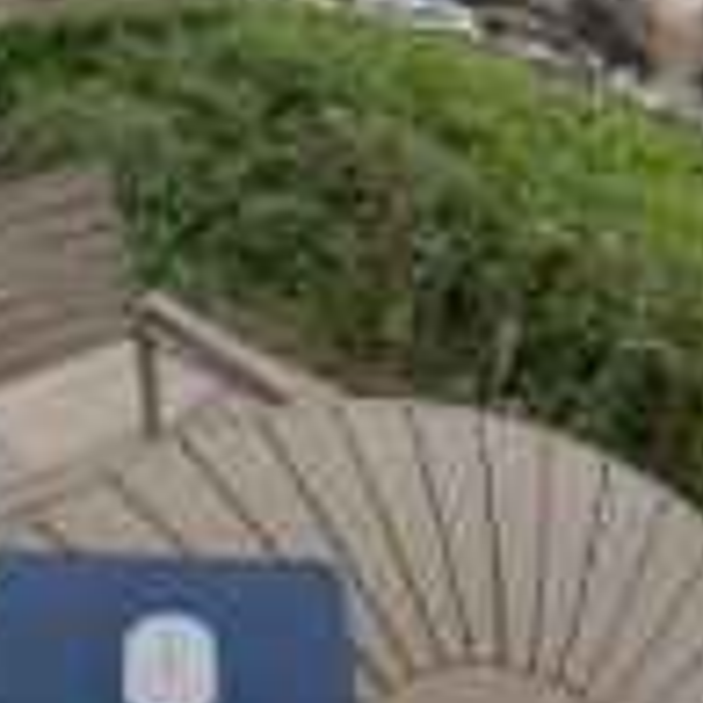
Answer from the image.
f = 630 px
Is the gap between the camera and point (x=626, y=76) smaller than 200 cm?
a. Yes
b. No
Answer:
b.
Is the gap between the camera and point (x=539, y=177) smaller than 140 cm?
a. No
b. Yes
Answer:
a.
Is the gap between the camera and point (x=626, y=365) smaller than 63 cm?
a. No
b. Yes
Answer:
a.
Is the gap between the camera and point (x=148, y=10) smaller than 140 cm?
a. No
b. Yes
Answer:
a.
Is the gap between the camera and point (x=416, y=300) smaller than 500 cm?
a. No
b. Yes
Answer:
b.
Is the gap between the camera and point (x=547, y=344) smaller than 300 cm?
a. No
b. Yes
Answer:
b.
